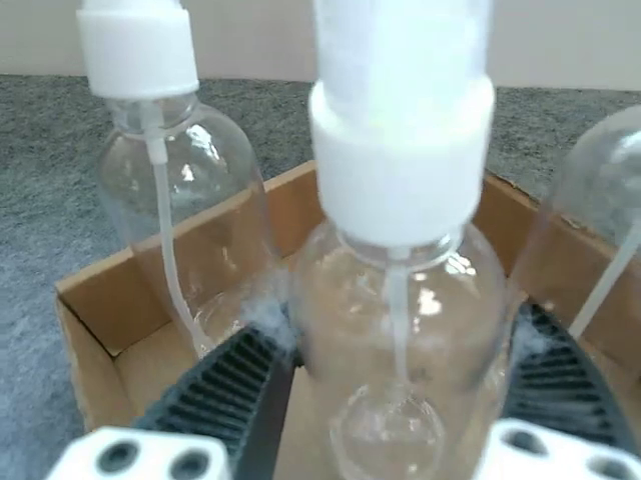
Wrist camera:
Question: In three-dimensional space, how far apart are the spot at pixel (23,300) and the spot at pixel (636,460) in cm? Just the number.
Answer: 22.5

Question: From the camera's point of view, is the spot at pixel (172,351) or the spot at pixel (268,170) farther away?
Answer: spot at pixel (268,170)

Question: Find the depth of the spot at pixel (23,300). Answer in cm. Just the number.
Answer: 20.2

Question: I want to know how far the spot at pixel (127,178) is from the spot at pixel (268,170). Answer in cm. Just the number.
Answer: 14.3

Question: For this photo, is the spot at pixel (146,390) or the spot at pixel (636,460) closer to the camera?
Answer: spot at pixel (636,460)

